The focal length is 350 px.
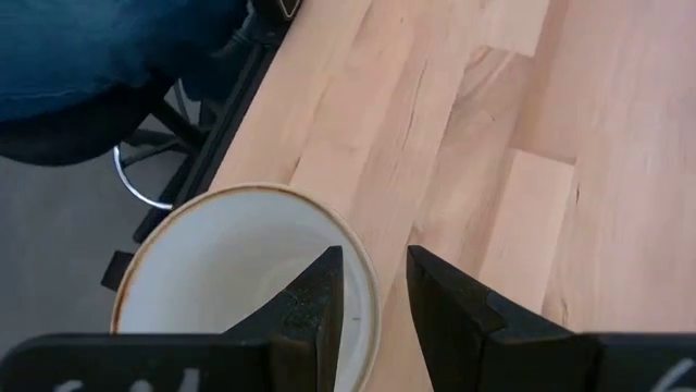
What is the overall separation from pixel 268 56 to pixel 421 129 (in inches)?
5.43

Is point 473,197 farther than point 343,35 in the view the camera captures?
No

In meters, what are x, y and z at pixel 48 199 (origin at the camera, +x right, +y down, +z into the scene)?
(-0.981, 0.000, 1.148)

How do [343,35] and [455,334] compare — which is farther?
[343,35]

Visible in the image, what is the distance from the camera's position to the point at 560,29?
272mm

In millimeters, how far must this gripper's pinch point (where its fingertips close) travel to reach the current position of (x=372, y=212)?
135

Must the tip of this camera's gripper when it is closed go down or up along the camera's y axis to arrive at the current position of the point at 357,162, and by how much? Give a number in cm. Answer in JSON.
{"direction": "up", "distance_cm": 4.5}

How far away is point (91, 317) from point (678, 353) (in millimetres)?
1306

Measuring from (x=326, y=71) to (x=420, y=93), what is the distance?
0.075 m

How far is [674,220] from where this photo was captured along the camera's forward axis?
22.7 cm

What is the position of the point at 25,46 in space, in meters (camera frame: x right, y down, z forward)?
(-0.327, -0.156, 0.357)

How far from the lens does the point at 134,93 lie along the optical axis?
1.689 feet

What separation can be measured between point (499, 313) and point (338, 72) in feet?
0.807

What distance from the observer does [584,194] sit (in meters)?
0.236

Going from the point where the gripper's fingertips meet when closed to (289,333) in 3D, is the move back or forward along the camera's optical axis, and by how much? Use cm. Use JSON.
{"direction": "back", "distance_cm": 5.2}

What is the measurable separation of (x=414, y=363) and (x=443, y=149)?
0.471ft

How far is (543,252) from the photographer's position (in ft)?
0.748

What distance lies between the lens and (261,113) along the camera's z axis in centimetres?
27.1

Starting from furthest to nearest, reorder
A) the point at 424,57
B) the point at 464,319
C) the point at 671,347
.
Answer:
the point at 424,57
the point at 464,319
the point at 671,347

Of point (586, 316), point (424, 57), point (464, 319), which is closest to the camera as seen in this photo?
point (464, 319)

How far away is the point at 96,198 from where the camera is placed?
1131mm

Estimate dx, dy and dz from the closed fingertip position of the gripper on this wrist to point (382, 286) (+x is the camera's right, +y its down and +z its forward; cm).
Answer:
(1.3, 3.8, 12.0)

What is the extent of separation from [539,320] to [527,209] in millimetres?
196

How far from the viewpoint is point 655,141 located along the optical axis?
24.2 centimetres

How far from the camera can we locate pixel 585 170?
24.0cm

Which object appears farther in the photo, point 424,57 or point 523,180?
point 424,57

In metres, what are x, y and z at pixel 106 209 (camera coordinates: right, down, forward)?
(-0.770, 0.031, 1.119)
